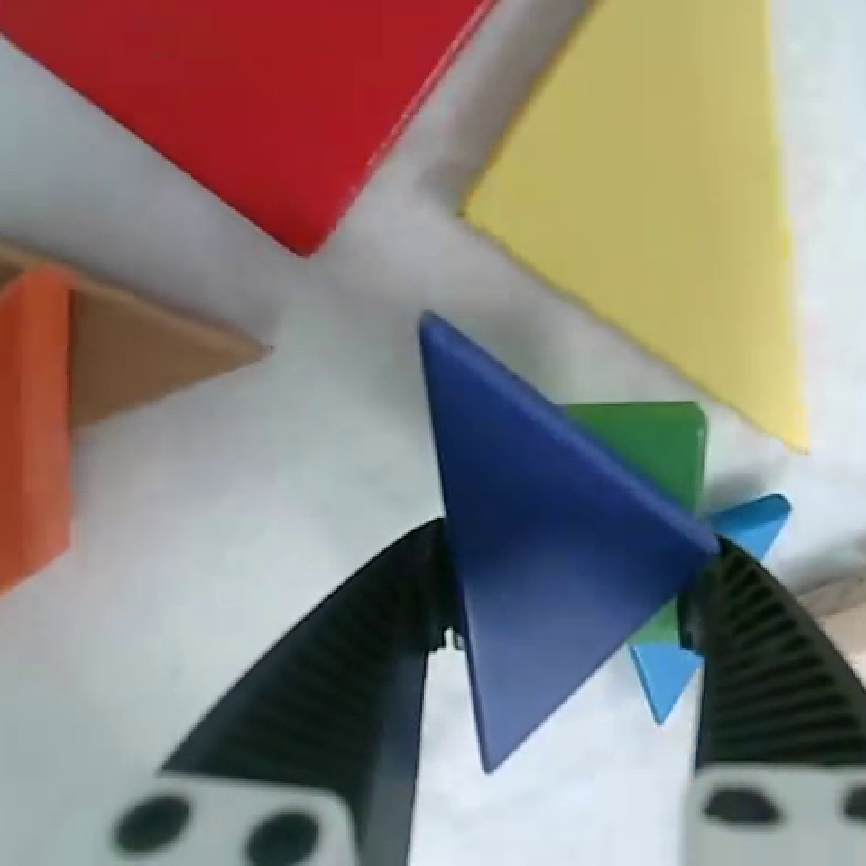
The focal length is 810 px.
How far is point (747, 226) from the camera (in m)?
0.124
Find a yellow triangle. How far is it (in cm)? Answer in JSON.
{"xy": [632, 184], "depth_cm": 12.0}
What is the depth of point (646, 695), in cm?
14.9
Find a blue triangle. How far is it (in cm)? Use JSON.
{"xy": [571, 549], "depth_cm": 11.7}
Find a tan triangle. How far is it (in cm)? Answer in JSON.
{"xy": [138, 350], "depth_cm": 12.1}
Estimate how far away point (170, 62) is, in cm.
11.1
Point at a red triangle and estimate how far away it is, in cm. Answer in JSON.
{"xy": [278, 100], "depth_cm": 11.3}
